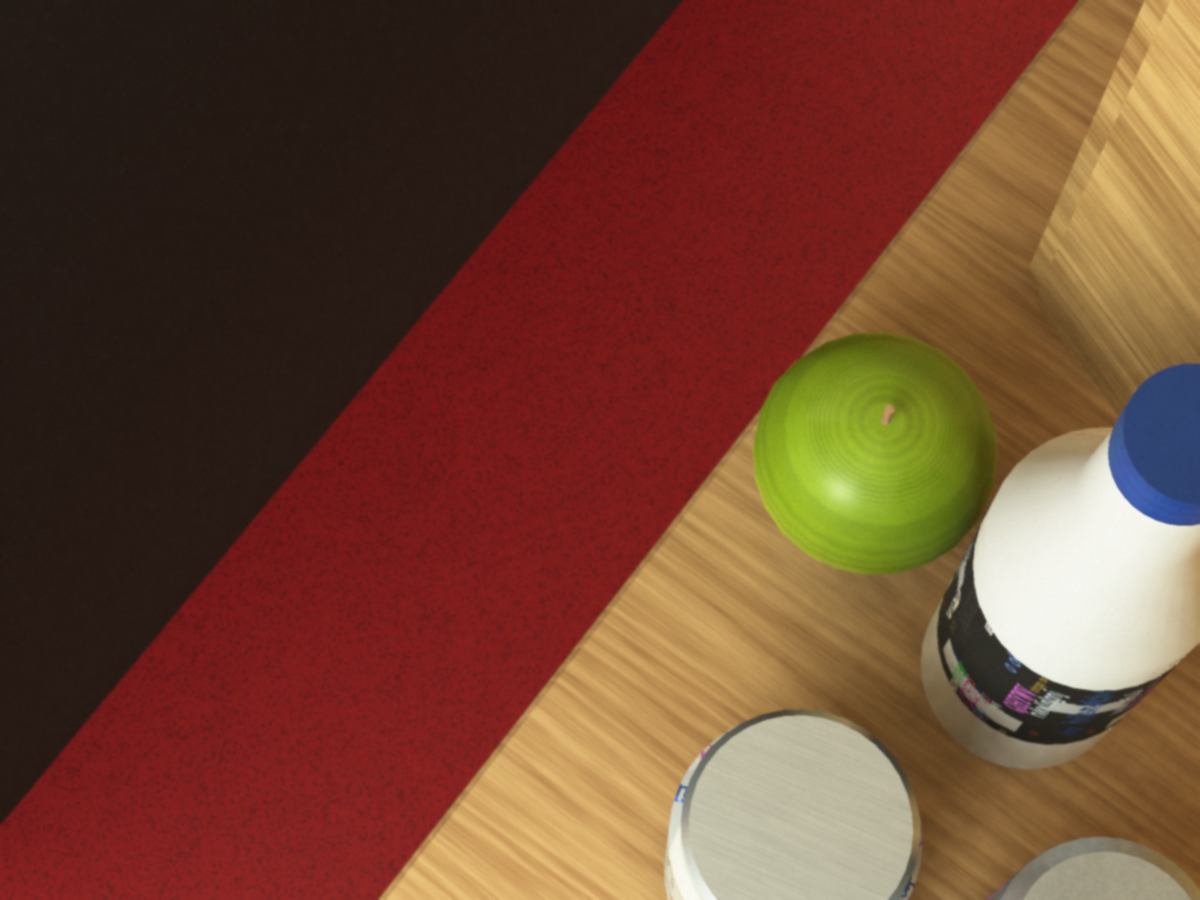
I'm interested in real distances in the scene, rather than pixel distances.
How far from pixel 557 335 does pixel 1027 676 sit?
3.579 feet

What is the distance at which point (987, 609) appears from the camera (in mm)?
621

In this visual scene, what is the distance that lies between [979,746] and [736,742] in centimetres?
11.0

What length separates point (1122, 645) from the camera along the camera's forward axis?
1.933 feet

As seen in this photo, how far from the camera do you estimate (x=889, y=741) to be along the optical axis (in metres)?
0.733

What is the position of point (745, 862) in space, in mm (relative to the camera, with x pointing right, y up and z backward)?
(36, -102, -630)

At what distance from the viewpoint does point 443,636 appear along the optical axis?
164.5 centimetres

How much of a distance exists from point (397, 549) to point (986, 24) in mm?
548

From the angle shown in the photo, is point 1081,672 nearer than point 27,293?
Yes

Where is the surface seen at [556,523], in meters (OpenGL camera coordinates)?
(-0.028, -0.048, -1.666)

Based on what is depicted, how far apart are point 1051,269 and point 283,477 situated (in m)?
0.986

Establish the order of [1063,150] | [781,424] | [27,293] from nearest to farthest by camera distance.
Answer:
[781,424], [1063,150], [27,293]

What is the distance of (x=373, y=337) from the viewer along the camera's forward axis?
1644 mm

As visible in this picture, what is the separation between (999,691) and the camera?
658 mm

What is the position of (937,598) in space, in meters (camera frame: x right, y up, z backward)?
(0.099, -0.043, -0.745)

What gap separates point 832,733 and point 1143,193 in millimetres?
160

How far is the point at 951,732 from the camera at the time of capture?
731 millimetres

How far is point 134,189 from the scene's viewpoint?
3.873 ft

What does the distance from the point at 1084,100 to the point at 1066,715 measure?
22.6 centimetres

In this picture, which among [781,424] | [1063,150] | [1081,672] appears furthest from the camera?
[1063,150]

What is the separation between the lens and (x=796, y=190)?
5.682ft

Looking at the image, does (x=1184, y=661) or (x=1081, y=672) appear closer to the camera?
(x=1081, y=672)
